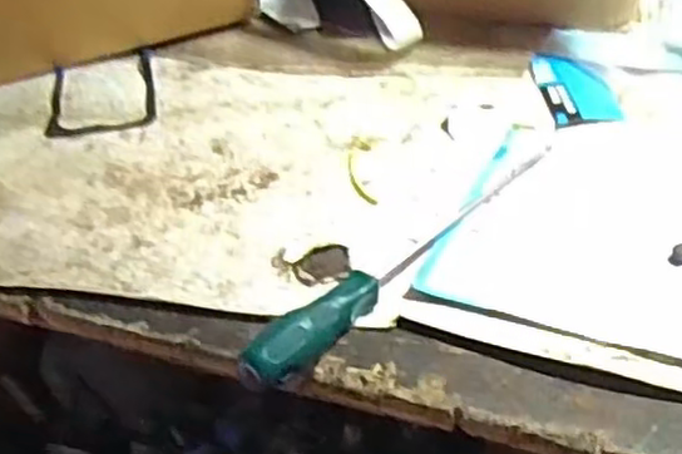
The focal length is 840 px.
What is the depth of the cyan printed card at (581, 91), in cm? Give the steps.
Edges: (531, 59), (623, 117)
Real size across the view: about 8.4 cm
Apparent size = sqrt((623 - 531)^2 + (117 - 59)^2) = 109 px
Depth = focal length * real size / apparent size = 840 * 8.4 / 109 = 64.7 cm
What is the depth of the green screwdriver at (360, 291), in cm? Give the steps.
Edges: (274, 386), (544, 142)
Real size across the view: about 21.7 cm
Apparent size = sqrt((544 - 274)^2 + (386 - 142)^2) = 364 px
Depth = focal length * real size / apparent size = 840 * 21.7 / 364 = 50.1 cm
